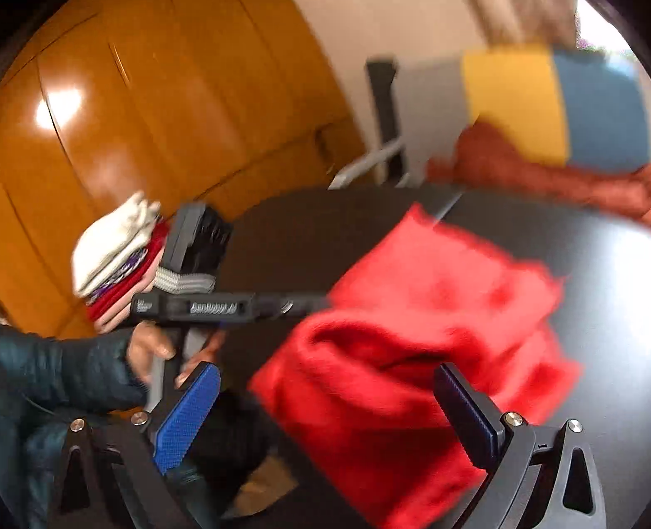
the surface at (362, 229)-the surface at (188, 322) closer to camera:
surface at (188, 322)
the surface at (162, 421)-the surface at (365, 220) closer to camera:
surface at (162, 421)
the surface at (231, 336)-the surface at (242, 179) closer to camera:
surface at (231, 336)
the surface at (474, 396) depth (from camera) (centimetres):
7.5
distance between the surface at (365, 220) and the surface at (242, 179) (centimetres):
86.4
